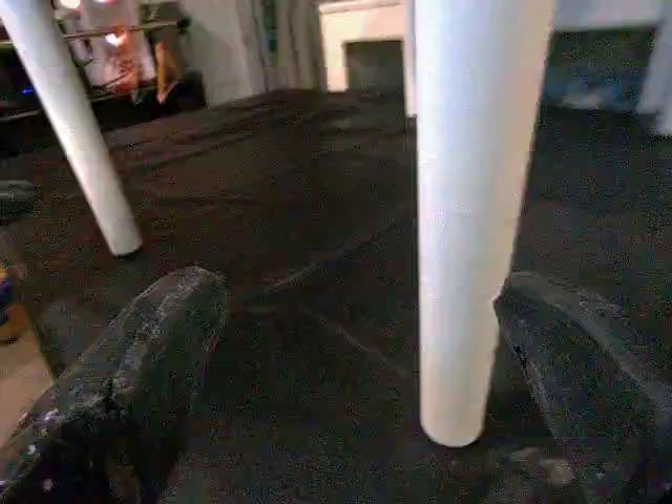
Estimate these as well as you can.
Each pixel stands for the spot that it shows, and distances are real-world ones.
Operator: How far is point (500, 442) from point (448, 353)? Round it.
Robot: around 6 cm
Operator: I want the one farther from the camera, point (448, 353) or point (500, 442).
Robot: point (500, 442)
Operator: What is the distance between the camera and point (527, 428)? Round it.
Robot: around 17 cm
